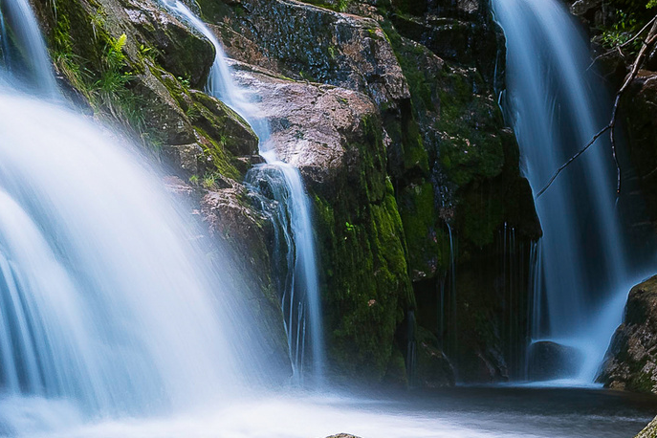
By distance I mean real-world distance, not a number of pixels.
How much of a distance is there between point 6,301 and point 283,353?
3810mm

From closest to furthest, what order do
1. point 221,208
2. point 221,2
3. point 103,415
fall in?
point 103,415, point 221,208, point 221,2

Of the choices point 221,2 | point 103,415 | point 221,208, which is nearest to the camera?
point 103,415

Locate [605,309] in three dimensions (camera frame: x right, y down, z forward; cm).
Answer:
(406, 135, 1599)

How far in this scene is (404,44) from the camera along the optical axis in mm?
15797

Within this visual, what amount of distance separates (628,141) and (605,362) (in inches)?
157

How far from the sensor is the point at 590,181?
16604 mm

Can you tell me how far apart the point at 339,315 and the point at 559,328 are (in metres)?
4.51

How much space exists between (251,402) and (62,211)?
2663 mm

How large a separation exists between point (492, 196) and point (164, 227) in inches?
257

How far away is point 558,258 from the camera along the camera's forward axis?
1629 centimetres

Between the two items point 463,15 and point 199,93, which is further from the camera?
point 463,15

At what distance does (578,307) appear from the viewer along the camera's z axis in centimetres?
1608

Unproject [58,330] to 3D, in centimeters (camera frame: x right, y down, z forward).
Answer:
(-231, 95, 883)

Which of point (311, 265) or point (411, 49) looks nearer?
point (311, 265)

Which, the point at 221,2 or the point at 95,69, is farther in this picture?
the point at 221,2

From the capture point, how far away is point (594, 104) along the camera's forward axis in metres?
16.9

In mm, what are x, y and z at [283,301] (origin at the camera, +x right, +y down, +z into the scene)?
(-514, 935, 11866)

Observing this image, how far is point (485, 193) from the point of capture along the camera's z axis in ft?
51.0

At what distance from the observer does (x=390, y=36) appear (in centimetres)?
1559

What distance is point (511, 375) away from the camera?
605 inches

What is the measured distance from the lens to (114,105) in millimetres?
11241

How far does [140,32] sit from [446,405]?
5628 mm
